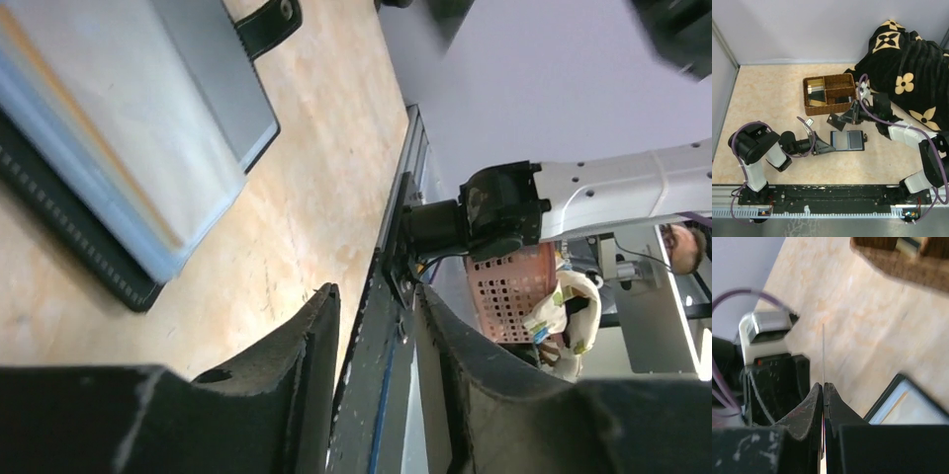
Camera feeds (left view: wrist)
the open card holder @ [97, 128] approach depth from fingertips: 3 centimetres.
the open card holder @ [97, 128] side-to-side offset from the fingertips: 9 centimetres left.
